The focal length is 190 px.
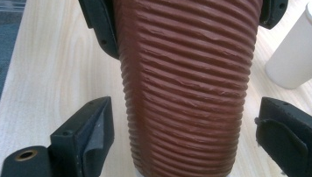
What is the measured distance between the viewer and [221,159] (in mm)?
90

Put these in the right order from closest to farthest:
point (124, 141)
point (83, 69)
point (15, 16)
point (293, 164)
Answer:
point (293, 164), point (124, 141), point (83, 69), point (15, 16)

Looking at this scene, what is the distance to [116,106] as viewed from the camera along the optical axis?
7.65 inches

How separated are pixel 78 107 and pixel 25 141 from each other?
49 mm

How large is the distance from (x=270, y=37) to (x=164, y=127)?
31.3cm

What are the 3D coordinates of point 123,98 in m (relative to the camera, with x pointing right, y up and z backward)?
(-0.034, -0.011, -0.201)

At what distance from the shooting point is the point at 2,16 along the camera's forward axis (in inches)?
54.44

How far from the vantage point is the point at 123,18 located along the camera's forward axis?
83mm

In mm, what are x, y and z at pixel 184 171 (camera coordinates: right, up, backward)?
(13, -39, -88)

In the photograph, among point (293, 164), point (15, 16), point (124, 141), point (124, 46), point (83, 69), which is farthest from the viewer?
point (15, 16)

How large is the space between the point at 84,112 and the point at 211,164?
0.203 ft

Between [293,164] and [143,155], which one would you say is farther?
[143,155]

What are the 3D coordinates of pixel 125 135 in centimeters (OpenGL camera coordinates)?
(-2.9, -4.4, -17.9)

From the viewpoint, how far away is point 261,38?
0.999ft

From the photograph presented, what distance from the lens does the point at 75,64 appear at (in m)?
0.217

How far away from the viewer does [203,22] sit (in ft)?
0.234

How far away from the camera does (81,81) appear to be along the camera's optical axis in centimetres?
20.6

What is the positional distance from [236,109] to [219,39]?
0.110ft

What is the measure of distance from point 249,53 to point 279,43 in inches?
11.12

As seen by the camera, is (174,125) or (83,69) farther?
(83,69)

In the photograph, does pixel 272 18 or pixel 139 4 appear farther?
pixel 272 18

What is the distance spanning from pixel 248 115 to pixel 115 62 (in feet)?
0.546

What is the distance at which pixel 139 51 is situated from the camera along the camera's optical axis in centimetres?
8.1
